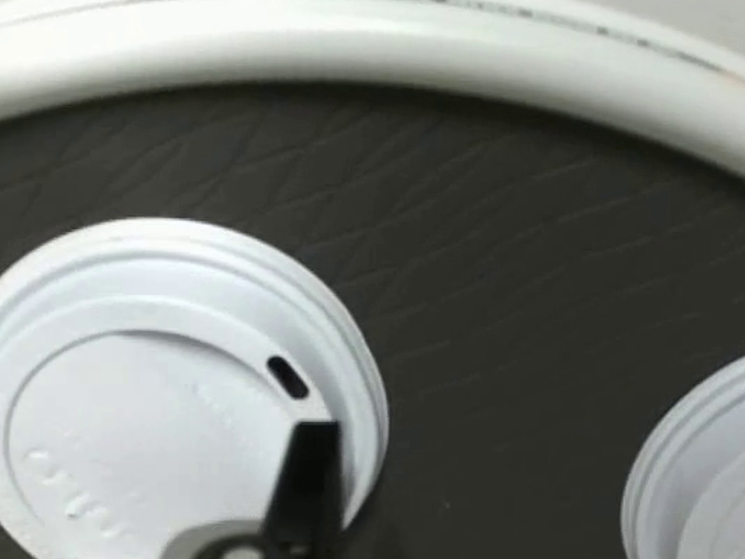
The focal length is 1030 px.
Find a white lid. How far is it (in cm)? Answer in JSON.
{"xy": [162, 341], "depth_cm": 19.9}
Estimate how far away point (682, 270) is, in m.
0.212
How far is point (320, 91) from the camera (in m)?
0.194
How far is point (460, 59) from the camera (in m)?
0.185
